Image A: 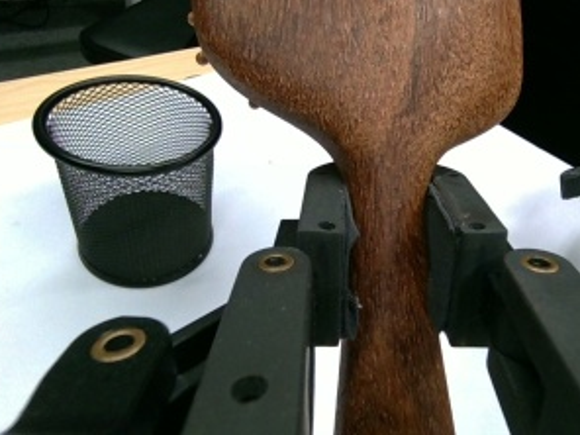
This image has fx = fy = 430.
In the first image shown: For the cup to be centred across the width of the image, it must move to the right.
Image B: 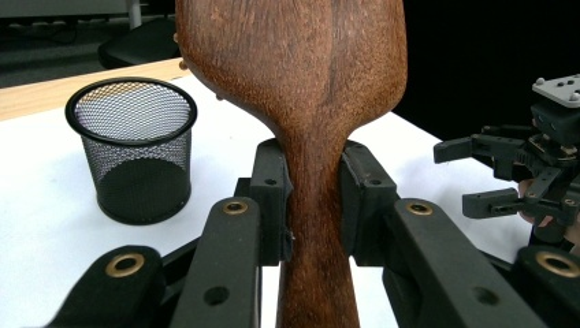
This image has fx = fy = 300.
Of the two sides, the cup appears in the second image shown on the left.
